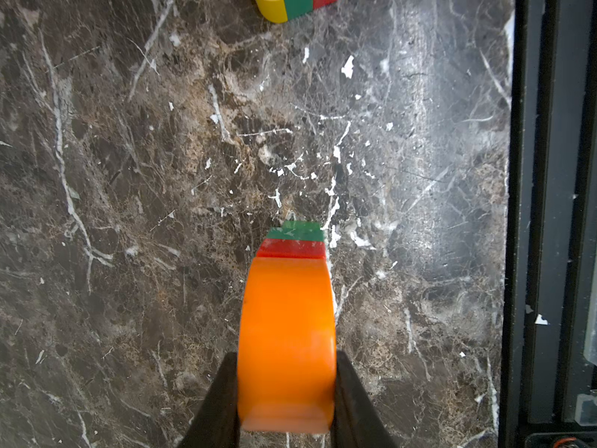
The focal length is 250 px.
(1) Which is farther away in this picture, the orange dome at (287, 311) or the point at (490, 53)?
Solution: point at (490, 53)
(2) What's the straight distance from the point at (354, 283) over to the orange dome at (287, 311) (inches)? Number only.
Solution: 6.6
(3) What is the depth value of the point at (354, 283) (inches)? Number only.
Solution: 9.4
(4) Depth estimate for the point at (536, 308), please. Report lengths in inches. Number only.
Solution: 9.2
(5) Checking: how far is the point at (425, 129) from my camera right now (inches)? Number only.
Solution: 8.0
